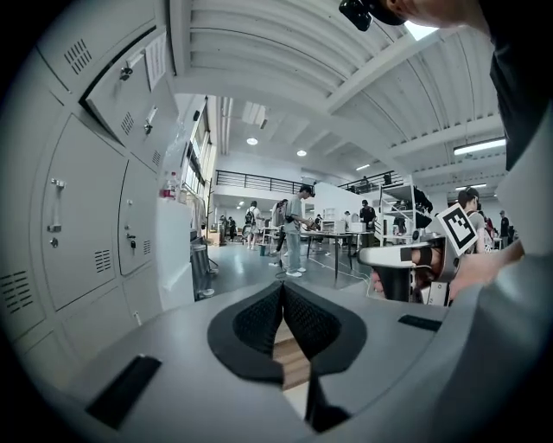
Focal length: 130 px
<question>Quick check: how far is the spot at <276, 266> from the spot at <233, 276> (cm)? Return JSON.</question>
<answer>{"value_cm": 106.6}</answer>
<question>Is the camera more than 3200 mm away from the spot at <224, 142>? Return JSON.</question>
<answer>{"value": true}</answer>
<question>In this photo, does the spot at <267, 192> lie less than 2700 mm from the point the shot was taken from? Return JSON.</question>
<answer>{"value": false}</answer>
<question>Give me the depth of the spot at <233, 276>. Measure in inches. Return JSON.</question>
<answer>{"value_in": 80.4}</answer>
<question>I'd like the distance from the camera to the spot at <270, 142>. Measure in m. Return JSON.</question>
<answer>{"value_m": 5.933}</answer>
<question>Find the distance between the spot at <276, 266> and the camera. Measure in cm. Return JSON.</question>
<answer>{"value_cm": 282.0}</answer>
